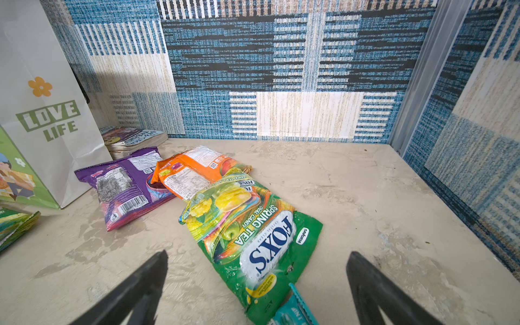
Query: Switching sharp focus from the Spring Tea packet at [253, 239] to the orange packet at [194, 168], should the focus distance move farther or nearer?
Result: farther
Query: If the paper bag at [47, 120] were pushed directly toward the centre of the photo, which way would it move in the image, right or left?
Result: right
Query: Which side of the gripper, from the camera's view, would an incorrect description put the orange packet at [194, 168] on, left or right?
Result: right
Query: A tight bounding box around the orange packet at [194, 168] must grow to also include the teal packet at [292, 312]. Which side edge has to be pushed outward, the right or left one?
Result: right
